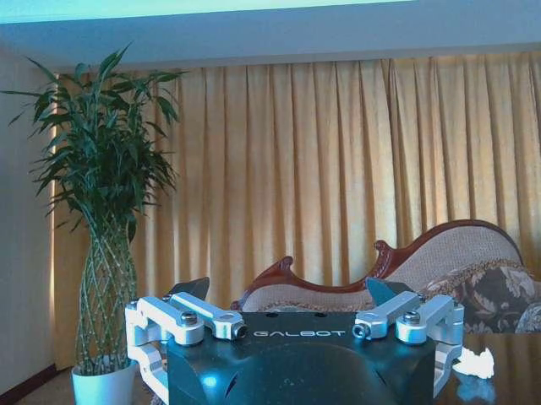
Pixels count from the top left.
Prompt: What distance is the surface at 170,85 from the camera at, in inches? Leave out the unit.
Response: 103.4

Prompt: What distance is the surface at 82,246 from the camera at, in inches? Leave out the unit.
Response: 100.1

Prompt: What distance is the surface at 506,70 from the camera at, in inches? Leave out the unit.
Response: 101.5

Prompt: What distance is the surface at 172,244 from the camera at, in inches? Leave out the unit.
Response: 101.1

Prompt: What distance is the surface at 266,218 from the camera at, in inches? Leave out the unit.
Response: 100.6

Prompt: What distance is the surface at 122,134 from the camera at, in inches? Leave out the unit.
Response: 82.5

